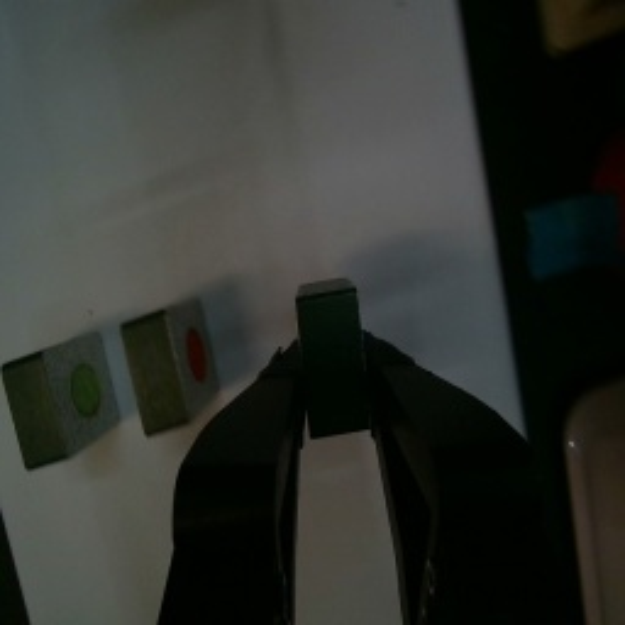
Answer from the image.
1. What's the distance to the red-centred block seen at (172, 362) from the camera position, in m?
0.157 m from the camera.
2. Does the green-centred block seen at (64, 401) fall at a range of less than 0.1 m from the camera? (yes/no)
No.
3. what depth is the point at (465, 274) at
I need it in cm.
About 17.6 cm from the camera.
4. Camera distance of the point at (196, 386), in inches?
I'd say 6.6 in.
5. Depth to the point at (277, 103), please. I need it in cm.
17.7 cm from the camera.
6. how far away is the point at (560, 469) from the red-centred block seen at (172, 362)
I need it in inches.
It's about 7.1 in.
